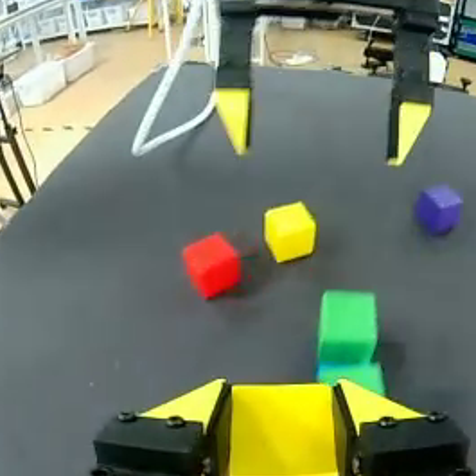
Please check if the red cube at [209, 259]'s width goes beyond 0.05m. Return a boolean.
false
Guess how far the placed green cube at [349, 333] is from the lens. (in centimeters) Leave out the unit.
19.5
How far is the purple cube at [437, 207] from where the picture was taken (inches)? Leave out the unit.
12.6
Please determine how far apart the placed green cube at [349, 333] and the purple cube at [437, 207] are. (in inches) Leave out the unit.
7.0
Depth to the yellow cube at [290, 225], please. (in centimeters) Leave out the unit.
29.3
